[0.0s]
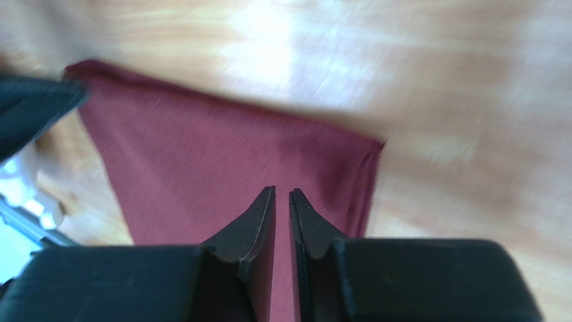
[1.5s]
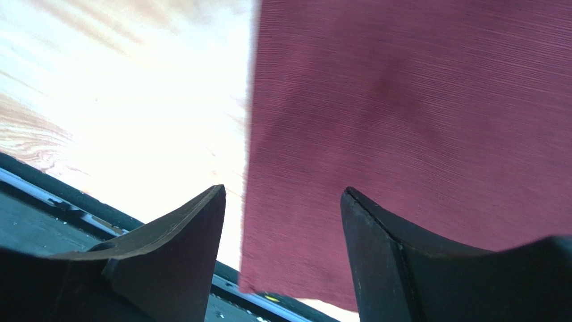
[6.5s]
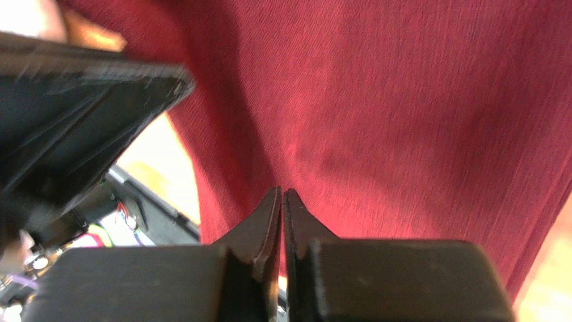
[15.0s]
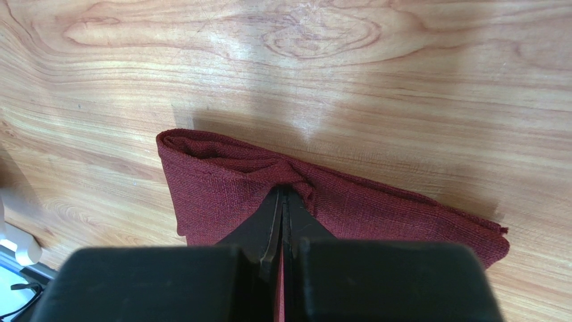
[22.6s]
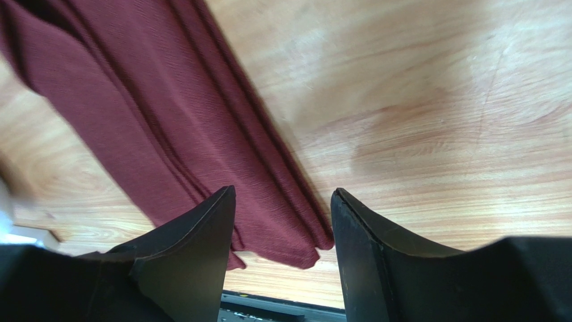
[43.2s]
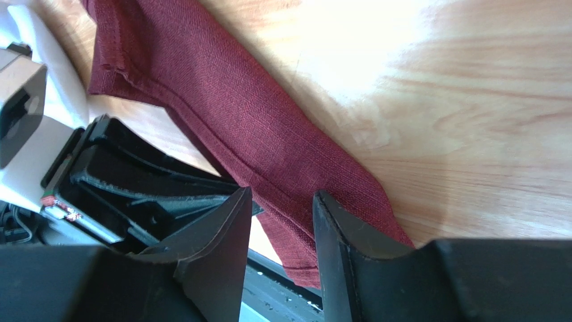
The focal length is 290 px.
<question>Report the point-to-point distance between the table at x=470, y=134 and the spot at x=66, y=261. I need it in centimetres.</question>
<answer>12.9 cm</answer>
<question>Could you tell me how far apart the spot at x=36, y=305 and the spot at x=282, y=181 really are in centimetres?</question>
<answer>14.1 cm</answer>
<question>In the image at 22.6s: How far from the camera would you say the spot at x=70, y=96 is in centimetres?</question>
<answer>22.6 cm</answer>
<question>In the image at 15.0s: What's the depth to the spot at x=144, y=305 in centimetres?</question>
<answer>3.1 cm</answer>
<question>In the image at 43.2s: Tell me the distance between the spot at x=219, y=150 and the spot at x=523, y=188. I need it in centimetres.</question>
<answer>15.5 cm</answer>
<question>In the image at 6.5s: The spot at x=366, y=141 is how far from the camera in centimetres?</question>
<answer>14.1 cm</answer>
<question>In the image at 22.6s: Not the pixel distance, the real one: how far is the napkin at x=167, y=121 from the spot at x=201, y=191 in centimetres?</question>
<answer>5.8 cm</answer>
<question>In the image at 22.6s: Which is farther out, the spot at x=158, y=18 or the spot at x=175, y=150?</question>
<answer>the spot at x=175, y=150</answer>
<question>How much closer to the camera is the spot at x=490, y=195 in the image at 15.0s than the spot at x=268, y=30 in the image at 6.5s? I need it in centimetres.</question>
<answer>3.3 cm</answer>
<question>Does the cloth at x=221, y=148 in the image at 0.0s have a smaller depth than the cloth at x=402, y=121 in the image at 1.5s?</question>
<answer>no</answer>
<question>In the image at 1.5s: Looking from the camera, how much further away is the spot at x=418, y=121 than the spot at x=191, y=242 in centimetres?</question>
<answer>6.0 cm</answer>
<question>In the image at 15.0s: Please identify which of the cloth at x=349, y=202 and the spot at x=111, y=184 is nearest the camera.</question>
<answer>the cloth at x=349, y=202</answer>
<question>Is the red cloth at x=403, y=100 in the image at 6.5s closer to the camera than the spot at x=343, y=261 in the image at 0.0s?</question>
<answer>no</answer>
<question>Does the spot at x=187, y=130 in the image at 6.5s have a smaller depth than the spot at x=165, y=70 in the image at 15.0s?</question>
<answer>no</answer>
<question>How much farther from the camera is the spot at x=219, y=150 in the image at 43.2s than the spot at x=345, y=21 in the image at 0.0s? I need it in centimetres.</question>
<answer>6.2 cm</answer>
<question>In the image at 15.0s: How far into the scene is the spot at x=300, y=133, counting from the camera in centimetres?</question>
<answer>13.5 cm</answer>
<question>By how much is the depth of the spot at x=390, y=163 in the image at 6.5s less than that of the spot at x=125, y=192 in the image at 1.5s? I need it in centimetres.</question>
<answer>7.5 cm</answer>
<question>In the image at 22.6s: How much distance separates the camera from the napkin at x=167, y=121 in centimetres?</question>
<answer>19.7 cm</answer>
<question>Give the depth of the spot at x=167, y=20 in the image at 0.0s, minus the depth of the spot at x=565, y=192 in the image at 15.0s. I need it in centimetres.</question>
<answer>6.7 cm</answer>
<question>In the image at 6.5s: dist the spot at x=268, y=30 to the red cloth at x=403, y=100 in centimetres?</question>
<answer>7.6 cm</answer>
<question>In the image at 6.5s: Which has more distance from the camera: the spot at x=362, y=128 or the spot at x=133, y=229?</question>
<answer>the spot at x=133, y=229</answer>
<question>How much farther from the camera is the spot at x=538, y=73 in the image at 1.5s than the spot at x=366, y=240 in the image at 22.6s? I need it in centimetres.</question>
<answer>5.7 cm</answer>
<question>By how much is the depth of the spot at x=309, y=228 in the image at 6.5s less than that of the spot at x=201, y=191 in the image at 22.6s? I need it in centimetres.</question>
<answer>13.1 cm</answer>
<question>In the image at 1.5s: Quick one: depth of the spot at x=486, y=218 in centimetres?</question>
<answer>18.2 cm</answer>
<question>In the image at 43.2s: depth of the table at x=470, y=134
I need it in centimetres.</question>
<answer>11.2 cm</answer>
